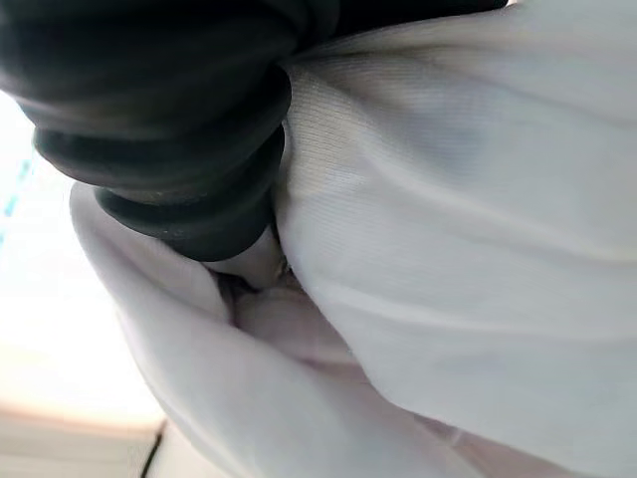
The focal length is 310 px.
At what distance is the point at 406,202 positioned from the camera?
2.81 inches

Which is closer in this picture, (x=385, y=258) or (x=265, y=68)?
(x=265, y=68)

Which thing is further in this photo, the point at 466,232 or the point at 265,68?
the point at 466,232

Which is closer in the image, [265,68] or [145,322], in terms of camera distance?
[265,68]

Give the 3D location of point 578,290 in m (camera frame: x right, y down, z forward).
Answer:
(0.067, 0.009, 0.079)

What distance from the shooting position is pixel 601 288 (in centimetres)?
7.8

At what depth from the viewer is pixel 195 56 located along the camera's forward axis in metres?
0.042

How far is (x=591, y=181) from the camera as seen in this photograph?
0.072m

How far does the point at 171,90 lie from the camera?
4.4 centimetres

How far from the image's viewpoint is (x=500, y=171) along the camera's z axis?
0.071 metres

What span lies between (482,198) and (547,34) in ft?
0.115

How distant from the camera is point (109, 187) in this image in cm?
6.0

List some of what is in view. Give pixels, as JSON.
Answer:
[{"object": "cloth", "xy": [448, 199]}]

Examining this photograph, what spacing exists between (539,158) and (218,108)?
7.0cm

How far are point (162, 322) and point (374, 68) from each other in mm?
73

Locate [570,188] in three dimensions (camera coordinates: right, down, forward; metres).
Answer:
(0.061, -0.015, 0.073)

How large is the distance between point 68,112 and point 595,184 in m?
0.104

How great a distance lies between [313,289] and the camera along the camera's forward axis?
8.1cm
